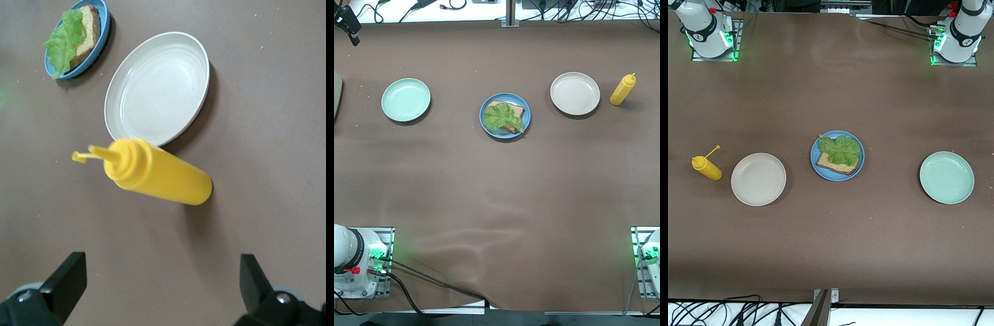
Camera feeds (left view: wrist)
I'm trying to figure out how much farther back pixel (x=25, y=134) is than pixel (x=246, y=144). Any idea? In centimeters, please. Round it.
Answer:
32 centimetres.
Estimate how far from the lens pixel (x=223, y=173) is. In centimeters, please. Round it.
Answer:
33 centimetres.
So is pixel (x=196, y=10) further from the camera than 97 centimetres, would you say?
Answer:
No.
